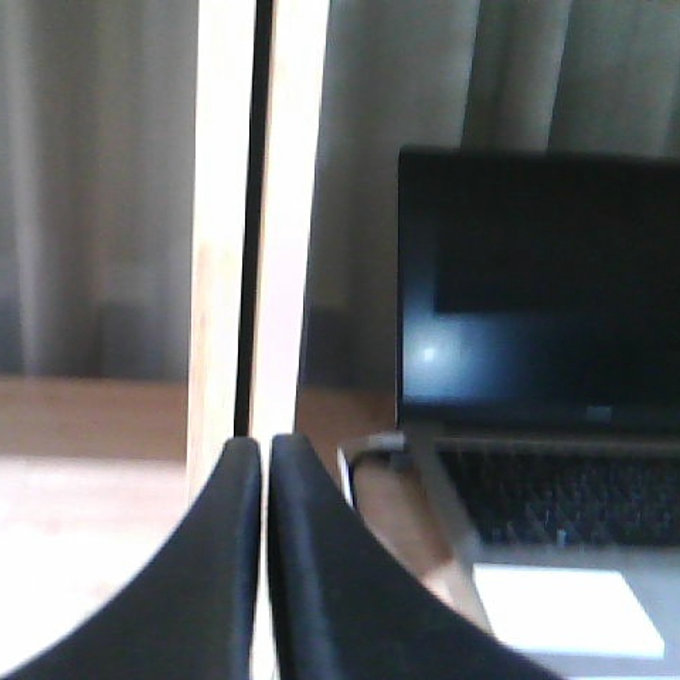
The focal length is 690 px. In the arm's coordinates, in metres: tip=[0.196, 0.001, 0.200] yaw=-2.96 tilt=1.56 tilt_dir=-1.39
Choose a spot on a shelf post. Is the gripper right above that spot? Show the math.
Shelf post: at (240, 213)
Where the gripper would land: (262, 483)
Offset right in the picture ≈ -0.006 m
Offset up in the picture ≈ 0.136 m
Picture right, in the arm's axes = (cos(yaw), sin(yaw)) = (cos(-2.96), sin(-2.96)) = (-0.984, -0.181)
Picture up, in the arm's axes = (-sin(yaw), cos(yaw)) = (0.181, -0.984)
Move = offset right · picture right + offset up · picture up = -0.006 · (-0.984, -0.181) + 0.136 · (0.181, -0.984) = (0.031, -0.133) m
New position = tip + move = (0.196, 0.001) + (0.031, -0.133) = (0.227, -0.132) m
Length of the move = √(0.031² + (-0.133)²) = 0.137 m
Lined up (within 0.02 m)? 0.137 ≥ 0.02, so no
